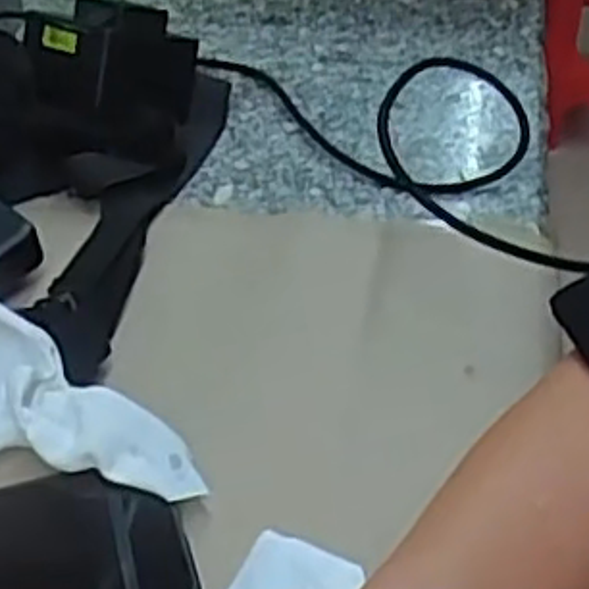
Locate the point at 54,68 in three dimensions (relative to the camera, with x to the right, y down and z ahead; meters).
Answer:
(-0.133, -0.125, 0.607)

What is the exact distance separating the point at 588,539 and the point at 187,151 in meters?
0.353

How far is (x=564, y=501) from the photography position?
34.1 cm

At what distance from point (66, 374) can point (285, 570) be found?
131 mm

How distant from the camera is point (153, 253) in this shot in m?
0.545

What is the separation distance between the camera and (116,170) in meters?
0.595

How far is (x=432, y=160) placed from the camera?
0.619 metres

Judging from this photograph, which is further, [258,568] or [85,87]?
[85,87]

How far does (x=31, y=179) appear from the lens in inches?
23.50

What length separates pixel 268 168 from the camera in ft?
2.034

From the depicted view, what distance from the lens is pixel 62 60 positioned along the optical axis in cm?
60.8

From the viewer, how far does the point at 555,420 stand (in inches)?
14.42

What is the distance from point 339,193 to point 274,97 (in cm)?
11.7

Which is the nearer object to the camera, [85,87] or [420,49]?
[85,87]

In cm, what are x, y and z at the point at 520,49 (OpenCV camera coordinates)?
(15.1, -16.4, 73.2)

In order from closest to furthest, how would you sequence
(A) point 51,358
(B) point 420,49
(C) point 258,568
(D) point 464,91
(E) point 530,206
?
(C) point 258,568
(A) point 51,358
(E) point 530,206
(D) point 464,91
(B) point 420,49

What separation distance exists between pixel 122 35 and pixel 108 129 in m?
0.052

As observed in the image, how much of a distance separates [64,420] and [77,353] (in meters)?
0.047

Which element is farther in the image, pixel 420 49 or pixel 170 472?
pixel 420 49

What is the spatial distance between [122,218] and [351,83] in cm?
20.1

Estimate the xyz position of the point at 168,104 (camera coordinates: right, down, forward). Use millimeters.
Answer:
(-73, -110, 635)

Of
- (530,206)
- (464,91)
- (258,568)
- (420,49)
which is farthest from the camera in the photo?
(420,49)

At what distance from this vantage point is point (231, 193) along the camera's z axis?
59.8cm
